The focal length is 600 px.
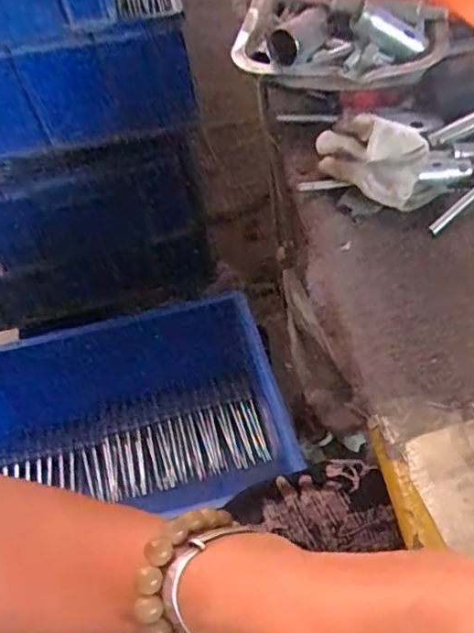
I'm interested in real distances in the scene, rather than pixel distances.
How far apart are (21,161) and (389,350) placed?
0.613m

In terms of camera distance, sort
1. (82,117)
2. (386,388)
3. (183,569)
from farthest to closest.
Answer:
1. (82,117)
2. (386,388)
3. (183,569)

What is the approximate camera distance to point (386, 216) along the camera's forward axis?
1.562 ft

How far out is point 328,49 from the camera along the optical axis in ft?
1.881

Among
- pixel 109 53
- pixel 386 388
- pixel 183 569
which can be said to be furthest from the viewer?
pixel 109 53

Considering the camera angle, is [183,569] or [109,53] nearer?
[183,569]

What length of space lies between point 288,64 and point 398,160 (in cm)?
14.2

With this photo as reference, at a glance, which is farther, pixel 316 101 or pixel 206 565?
pixel 316 101

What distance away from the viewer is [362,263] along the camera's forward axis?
0.444 metres

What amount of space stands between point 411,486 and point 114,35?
2.129ft

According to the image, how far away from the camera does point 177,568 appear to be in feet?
0.824

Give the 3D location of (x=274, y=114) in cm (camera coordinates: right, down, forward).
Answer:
(3.9, -17.3, 57.1)

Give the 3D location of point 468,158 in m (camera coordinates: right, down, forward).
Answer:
(0.195, -0.128, 0.504)

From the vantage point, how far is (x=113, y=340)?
0.700m

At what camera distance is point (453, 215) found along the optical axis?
1.556 feet

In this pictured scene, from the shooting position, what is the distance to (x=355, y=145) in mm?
480

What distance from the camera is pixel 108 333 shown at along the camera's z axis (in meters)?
0.697

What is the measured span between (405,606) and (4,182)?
2.628 feet

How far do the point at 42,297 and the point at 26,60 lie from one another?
0.393 m

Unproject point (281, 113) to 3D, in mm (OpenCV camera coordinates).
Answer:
(44, -175, 571)

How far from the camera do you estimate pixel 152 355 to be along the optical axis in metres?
0.712

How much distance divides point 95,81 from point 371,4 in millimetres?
397

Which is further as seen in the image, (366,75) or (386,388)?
(366,75)
